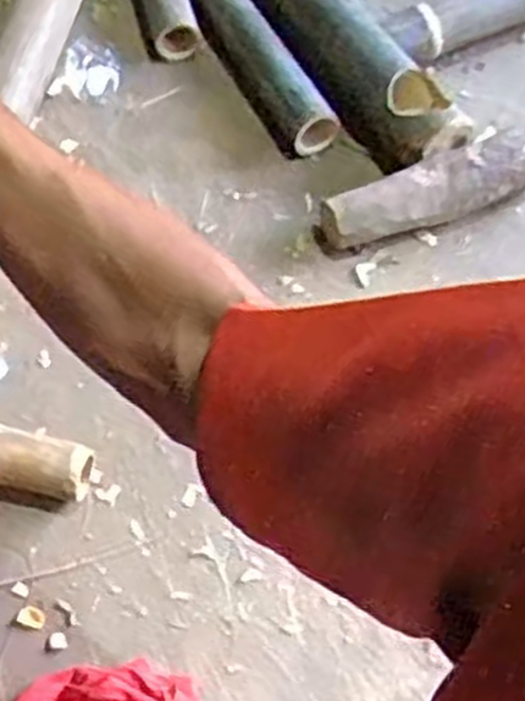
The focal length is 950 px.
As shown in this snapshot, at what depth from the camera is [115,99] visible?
3.547 feet

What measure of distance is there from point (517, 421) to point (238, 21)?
0.96 metres

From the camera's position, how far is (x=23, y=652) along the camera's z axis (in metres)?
0.74

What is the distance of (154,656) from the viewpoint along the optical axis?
74.5 cm

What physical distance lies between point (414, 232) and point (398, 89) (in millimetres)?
160

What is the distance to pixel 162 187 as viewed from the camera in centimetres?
103.2

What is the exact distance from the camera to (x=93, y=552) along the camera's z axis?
790 millimetres

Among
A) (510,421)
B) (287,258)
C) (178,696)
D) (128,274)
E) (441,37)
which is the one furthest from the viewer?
(441,37)

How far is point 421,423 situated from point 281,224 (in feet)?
2.48

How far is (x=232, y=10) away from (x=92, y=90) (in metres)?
0.18

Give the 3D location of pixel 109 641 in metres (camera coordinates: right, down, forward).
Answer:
(-0.122, 0.232, 0.746)

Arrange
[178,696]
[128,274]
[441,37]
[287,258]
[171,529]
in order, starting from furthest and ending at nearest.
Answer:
[441,37] → [287,258] → [171,529] → [178,696] → [128,274]

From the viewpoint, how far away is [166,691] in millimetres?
722

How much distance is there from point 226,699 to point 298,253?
45.0 centimetres

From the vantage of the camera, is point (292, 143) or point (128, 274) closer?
point (128, 274)

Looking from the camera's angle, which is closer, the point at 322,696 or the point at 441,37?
the point at 322,696

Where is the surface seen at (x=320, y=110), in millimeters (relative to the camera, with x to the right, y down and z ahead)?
(61, -255, 1037)

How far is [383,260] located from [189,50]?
347 mm

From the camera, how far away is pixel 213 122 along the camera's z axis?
1.05 metres

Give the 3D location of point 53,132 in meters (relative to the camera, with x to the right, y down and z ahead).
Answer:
(-0.233, -0.242, 1.063)

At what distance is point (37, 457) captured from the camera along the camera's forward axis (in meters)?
0.78

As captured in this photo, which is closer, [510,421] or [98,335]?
[510,421]

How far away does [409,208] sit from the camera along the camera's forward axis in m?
0.97
